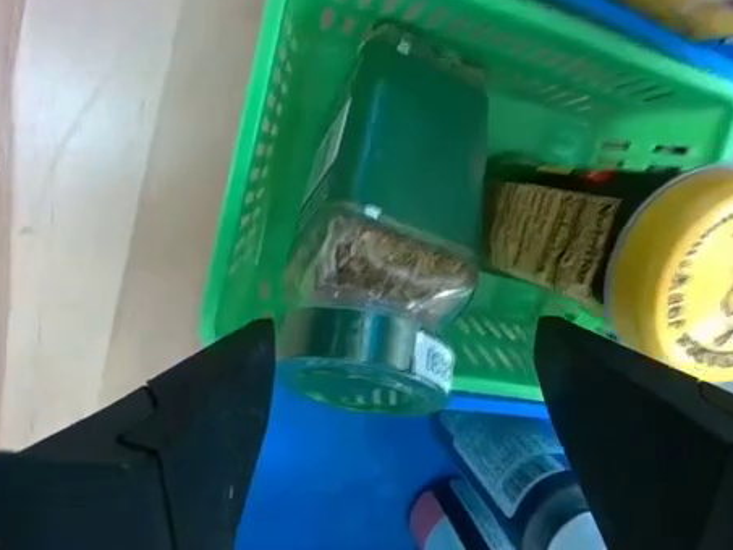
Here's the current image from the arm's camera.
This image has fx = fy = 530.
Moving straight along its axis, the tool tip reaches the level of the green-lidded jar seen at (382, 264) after 18 mm.
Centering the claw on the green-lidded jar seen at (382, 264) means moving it 7 mm left and 11 mm up.
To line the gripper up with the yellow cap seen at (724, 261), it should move 65 mm right and 16 mm up.
